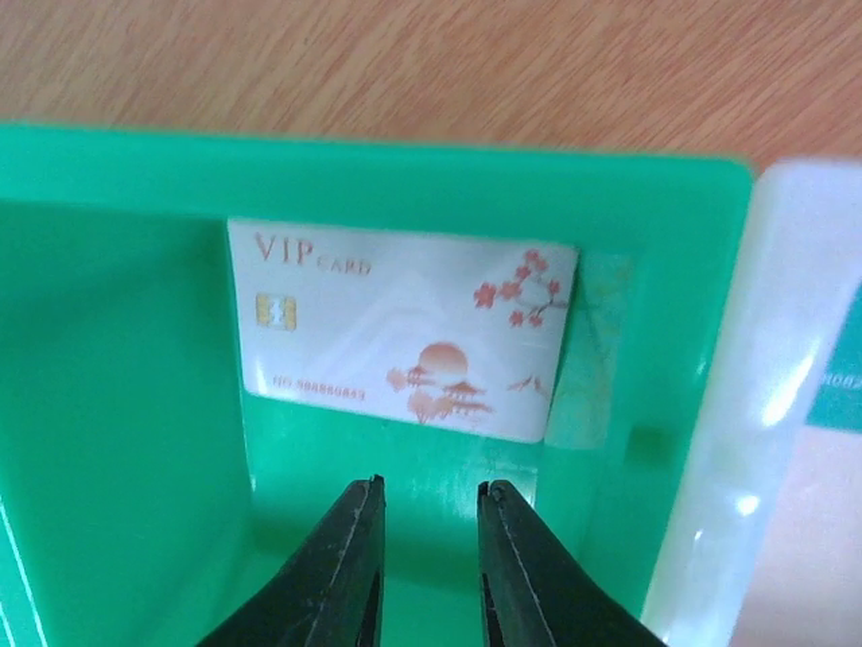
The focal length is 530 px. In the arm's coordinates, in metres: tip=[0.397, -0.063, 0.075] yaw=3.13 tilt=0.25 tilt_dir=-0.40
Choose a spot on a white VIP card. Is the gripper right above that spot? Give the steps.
White VIP card: pixel (426, 329)
Spot straight below the gripper: (472, 390)
Gap right in the image ≈ -0.012 m
Gap up in the image ≈ 0.016 m
Image right, in the arm's axes = (cos(yaw), sin(yaw)) = (cos(3.13), sin(3.13)) = (-1.000, 0.012)
Image up, in the arm's axes = (-sin(yaw), cos(yaw)) = (-0.012, -1.000)
Move = gap right × image right + gap up × image up = -0.012 × (-1.000, 0.012) + 0.016 × (-0.012, -1.000) = (0.012, -0.016) m
Goal = tip + move = (0.397, -0.063) + (0.012, -0.016) = (0.409, -0.079) m
Length of the move = √(0.012² + (-0.016)²) = 0.02000 m
Lined up (within 0.02 m)? 0.02000 ≥ 0.02, so no
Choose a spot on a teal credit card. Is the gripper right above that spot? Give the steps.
Teal credit card: pixel (837, 410)
Spot straight below the gripper: (472, 390)
Gap right in the image ≈ 0.087 m
Gap up in the image ≈ 0.001 m
Image right, in the arm's axes = (cos(yaw), sin(yaw)) = (cos(3.13), sin(3.13)) = (-1.000, 0.012)
Image up, in the arm's axes = (-sin(yaw), cos(yaw)) = (-0.012, -1.000)
Move = gap right × image right + gap up × image up = 0.087 × (-1.000, 0.012) + 0.001 × (-0.012, -1.000) = (-0.087, 0.000) m
Goal = tip + move = (0.397, -0.063) + (-0.087, 0.000) = (0.310, -0.063) m
Length of the move = √((-0.087)² + 0.000²) = 0.087 m
Lined up (within 0.02 m)? 0.087 ≥ 0.02, so no
